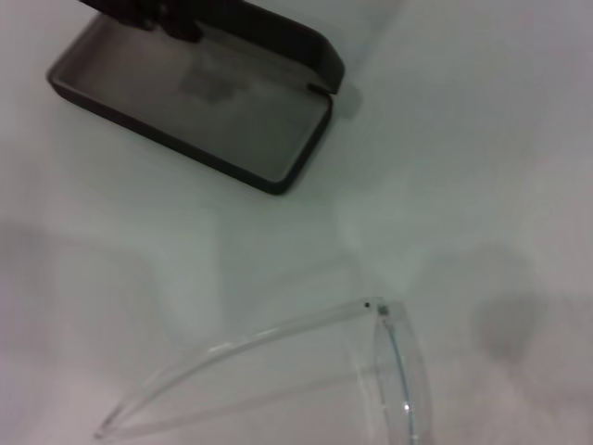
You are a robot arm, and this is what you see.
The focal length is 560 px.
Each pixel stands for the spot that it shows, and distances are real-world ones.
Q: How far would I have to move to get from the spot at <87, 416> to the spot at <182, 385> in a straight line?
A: 1.9 inches
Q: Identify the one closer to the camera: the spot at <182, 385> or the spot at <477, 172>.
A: the spot at <182, 385>
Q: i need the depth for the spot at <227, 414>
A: 11.0 inches
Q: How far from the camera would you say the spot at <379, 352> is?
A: 11.5 inches
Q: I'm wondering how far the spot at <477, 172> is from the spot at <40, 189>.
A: 10.0 inches
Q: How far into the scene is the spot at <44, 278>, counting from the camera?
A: 12.0 inches
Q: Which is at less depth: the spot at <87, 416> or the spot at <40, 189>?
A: the spot at <87, 416>
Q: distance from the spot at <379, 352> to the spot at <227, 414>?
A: 3.3 inches
